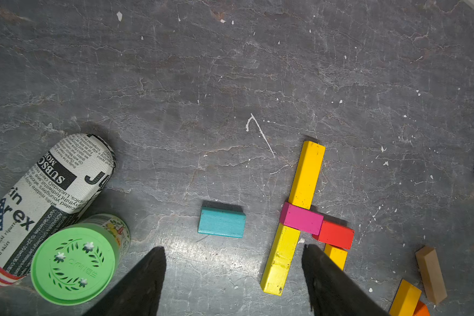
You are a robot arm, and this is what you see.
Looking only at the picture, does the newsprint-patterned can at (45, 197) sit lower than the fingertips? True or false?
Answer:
False
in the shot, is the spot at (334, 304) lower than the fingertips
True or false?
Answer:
True
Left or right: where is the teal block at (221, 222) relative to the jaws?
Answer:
Left
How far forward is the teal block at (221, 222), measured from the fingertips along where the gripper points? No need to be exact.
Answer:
0.11 m
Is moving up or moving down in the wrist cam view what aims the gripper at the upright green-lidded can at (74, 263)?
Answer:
Down
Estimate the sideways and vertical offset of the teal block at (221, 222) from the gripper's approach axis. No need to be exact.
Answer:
Left by 0.02 m, down by 0.09 m
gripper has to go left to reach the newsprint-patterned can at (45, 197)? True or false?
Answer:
True
